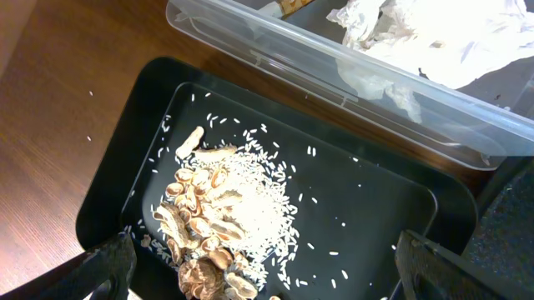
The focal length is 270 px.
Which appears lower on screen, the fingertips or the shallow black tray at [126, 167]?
In the frame, the fingertips appear lower than the shallow black tray at [126, 167].

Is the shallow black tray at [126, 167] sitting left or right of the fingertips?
Should be left.

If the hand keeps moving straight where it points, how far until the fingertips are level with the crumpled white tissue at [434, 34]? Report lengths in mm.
Approximately 124 mm.

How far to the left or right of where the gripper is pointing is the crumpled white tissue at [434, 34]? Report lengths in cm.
Looks like 11.1 cm to the right.

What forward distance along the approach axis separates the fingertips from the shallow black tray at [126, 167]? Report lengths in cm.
Roughly 15.8 cm ahead of the tips.

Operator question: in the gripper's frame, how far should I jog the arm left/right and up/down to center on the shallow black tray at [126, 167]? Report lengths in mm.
It's 138 mm to the left and 59 mm down.

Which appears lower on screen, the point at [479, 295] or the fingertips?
In the picture, the point at [479, 295] appears lower than the fingertips.

